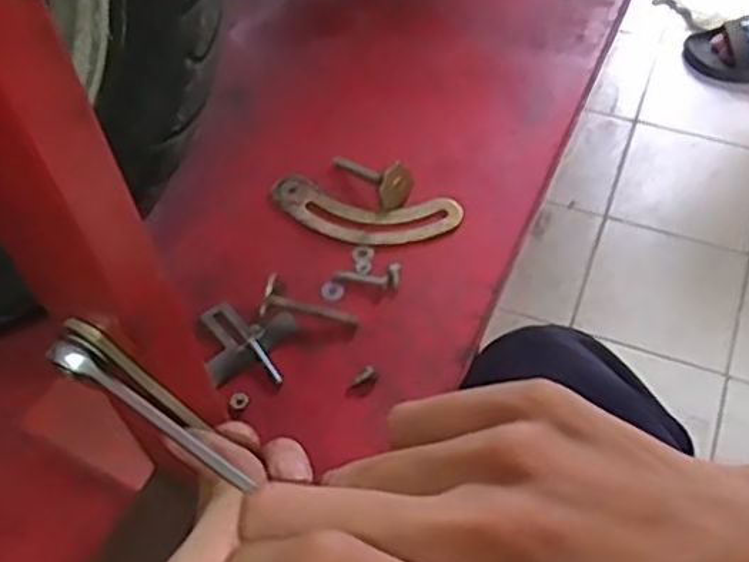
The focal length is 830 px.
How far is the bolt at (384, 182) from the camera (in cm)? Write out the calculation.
Endpoints: (338, 156), (395, 210)
Real size ≈ 5.5 cm
Size in the image = sqrt((395 - 338)^2 + (210 - 156)^2) = 79 px
Distance from the camera = focal length * real size / size in the image = 830 * 5.5 / 79 = 57.8 cm
